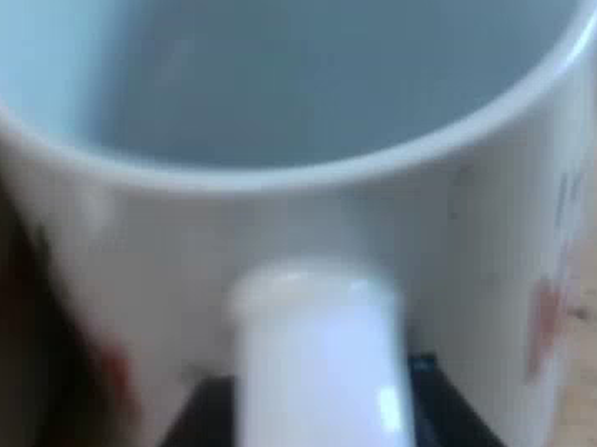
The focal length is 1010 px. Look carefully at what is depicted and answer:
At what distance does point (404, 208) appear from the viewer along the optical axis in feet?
0.362

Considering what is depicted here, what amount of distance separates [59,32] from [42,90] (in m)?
0.010

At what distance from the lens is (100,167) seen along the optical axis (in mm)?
110

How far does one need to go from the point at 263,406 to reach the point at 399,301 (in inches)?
0.96

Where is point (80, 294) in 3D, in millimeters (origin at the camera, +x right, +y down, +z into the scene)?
(-29, 9, 135)

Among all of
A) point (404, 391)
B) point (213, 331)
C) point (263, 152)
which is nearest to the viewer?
point (404, 391)

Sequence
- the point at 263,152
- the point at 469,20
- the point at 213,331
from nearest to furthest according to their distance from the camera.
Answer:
the point at 213,331, the point at 469,20, the point at 263,152

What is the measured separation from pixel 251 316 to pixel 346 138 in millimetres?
79

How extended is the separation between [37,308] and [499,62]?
8.7 centimetres

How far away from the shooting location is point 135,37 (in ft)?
0.532

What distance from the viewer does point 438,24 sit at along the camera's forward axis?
16.3cm

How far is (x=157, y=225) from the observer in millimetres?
113

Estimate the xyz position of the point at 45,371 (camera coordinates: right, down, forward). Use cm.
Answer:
(-4.4, 2.6, 17.8)

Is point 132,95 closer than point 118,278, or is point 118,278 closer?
point 118,278

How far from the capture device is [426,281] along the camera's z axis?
119mm

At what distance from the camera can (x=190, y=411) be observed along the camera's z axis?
0.323 ft

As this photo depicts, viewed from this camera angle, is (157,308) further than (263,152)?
No

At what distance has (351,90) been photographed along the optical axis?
0.179 metres

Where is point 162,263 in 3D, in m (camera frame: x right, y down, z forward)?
(-0.016, 0.005, 0.117)

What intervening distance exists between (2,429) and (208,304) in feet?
0.206

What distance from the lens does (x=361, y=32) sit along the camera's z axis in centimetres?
17.3

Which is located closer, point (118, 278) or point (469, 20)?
point (118, 278)

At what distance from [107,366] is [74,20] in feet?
0.168
